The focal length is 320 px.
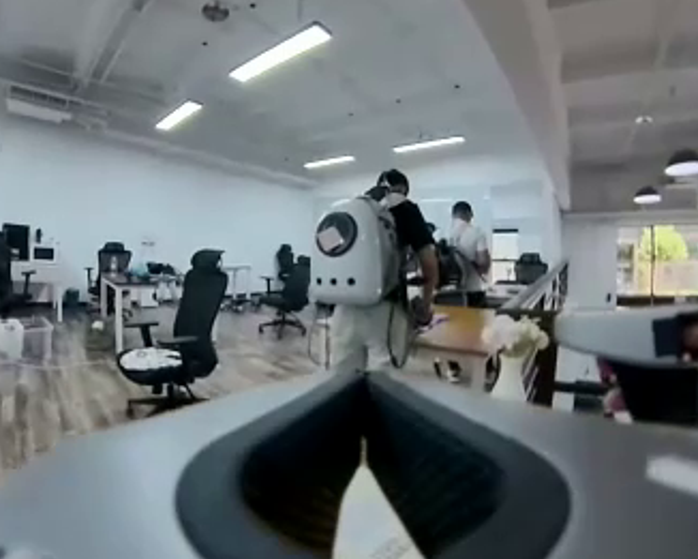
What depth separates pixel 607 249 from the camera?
256.56 inches

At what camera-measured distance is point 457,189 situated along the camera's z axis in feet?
19.02

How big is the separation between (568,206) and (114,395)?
8.17 m

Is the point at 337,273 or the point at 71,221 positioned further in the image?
the point at 71,221

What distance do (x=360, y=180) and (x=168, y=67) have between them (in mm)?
4219

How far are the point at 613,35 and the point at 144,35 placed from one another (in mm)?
5743

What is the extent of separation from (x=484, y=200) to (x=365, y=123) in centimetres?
273.0

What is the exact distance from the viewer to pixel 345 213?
48.46 inches

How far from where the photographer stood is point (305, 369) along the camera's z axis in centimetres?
317.5

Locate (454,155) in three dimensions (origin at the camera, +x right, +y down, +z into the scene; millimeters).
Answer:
(2092, -2380, 5804)

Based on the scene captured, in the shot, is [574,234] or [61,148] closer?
[61,148]

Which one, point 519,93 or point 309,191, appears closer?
point 519,93

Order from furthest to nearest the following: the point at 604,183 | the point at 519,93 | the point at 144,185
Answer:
1. the point at 604,183
2. the point at 144,185
3. the point at 519,93

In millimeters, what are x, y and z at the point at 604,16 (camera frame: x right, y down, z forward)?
(2838, -2714, 2193)

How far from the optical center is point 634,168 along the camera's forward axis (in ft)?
18.07

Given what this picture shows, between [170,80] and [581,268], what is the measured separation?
9.31m

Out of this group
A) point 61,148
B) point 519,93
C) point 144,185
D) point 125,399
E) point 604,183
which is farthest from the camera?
point 604,183

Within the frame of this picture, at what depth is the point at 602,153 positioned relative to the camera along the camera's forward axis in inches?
214.96

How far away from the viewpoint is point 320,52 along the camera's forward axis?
3.45 meters

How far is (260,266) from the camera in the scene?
6.58 m

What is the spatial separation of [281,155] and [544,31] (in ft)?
17.23

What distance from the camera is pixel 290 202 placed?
6883mm

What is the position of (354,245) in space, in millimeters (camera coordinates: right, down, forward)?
(20, -127, 1209)
